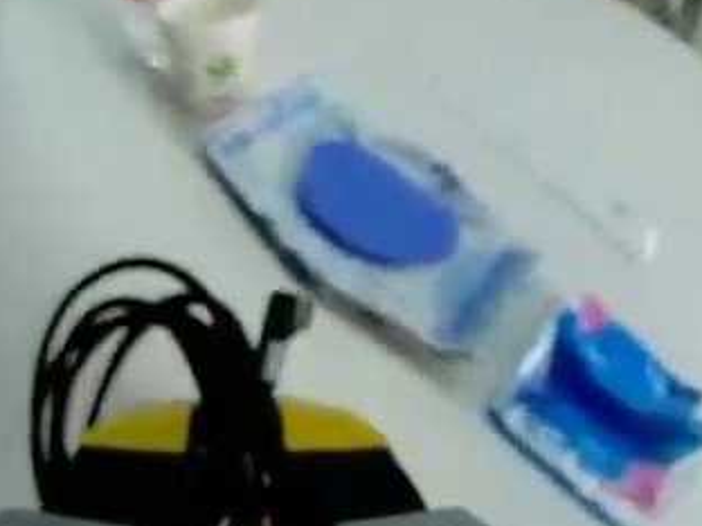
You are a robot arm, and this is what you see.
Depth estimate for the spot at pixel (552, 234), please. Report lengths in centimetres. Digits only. 31.2
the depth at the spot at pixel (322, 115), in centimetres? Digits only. 32.5
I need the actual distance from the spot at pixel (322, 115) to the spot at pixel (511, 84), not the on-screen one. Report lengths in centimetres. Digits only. 20.7
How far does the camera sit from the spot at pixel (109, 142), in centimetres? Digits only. 29.3
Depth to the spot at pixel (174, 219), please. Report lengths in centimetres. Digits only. 26.7
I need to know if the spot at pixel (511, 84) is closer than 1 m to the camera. Yep
